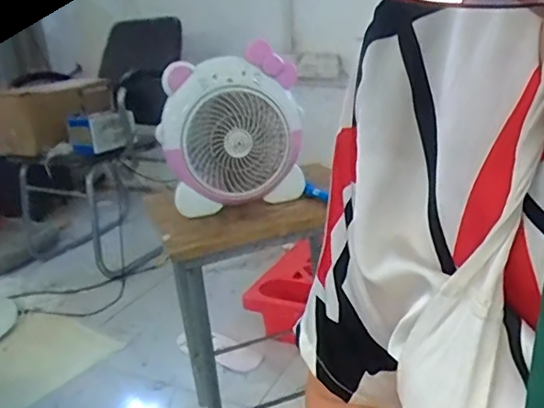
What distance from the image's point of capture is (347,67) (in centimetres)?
219.2

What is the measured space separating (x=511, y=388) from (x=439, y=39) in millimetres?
150

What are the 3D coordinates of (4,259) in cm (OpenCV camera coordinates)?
(-103.3, 21.4, 212.0)

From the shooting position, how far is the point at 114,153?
1993mm

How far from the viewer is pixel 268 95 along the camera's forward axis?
3.196 ft

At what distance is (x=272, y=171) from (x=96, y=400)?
823mm

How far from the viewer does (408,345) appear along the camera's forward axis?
0.824 ft

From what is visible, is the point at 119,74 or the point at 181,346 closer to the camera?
the point at 181,346

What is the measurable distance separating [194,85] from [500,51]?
0.807 m

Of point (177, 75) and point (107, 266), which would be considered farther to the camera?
point (107, 266)

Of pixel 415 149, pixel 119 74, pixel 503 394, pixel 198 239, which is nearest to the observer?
pixel 503 394

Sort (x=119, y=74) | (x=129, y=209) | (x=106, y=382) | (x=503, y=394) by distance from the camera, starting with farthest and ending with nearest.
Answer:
(x=129, y=209), (x=119, y=74), (x=106, y=382), (x=503, y=394)

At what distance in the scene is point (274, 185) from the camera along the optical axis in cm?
100.7

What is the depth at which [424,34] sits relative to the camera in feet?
0.810

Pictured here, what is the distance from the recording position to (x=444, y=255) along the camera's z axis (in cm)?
24.1

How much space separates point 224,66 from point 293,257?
713mm

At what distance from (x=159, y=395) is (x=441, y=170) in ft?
4.160

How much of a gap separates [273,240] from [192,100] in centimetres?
28.3

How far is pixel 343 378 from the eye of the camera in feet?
1.163

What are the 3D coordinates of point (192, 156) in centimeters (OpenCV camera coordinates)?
(-13.9, -8.3, 96.3)

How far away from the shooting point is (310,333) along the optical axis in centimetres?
37.7

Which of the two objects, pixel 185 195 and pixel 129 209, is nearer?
pixel 185 195

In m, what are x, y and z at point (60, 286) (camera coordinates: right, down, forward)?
(-0.752, 0.292, 1.953)
